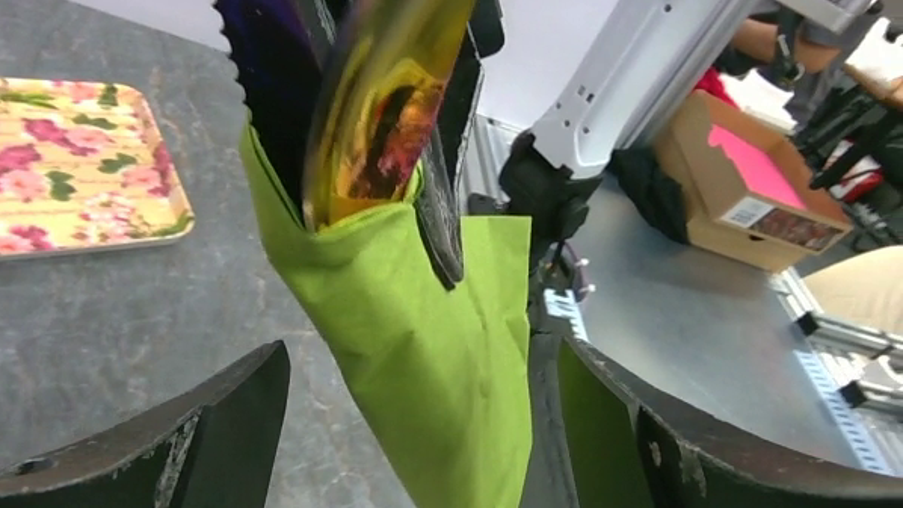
Sideways distance, fingertips to the lime-green paper napkin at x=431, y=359? Report lengths in centimetres. Format: JSON Positive means right.
Answer: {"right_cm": 0.2}
Find the depth of the lime-green paper napkin. Report lengths in centimetres. Format: JSON
Answer: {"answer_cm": 12.2}
